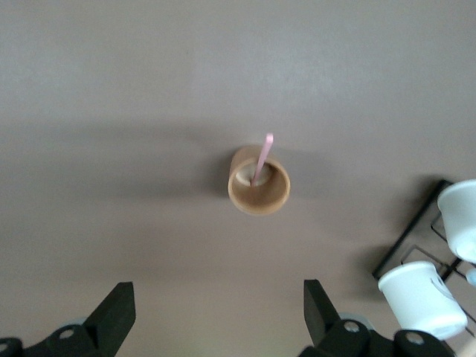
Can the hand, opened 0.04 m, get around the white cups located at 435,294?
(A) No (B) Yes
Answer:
A
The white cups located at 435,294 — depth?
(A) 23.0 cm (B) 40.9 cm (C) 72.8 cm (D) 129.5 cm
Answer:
B
